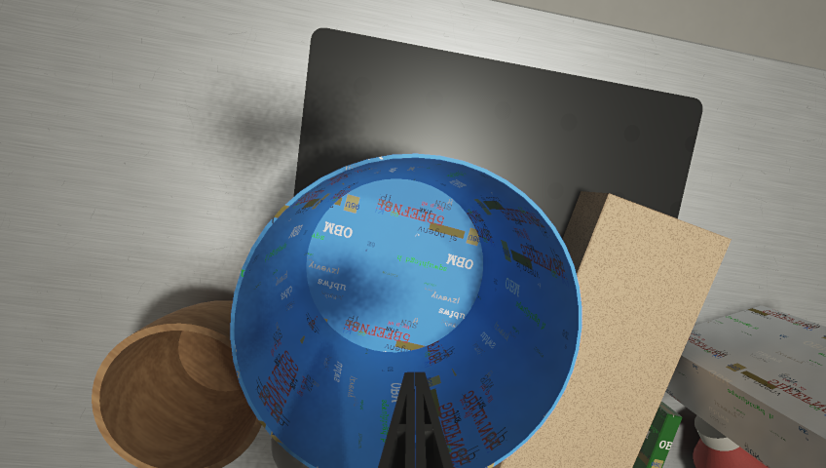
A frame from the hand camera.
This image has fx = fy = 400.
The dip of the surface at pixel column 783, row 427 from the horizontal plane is 90 deg.
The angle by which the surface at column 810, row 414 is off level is 90 deg.
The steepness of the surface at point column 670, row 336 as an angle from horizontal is 0 deg.
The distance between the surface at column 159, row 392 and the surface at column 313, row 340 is 0.111 m.
